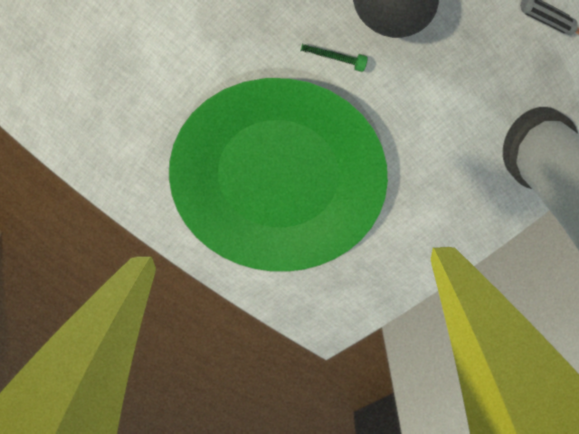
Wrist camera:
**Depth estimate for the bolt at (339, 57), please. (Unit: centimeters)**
31.3

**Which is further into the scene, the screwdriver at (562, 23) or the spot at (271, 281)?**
spot at (271, 281)

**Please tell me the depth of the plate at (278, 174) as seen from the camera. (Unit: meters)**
0.386

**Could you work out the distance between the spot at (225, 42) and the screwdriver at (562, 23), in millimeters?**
307

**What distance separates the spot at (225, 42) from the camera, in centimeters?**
31.9

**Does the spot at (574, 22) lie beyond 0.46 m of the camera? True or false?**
False.

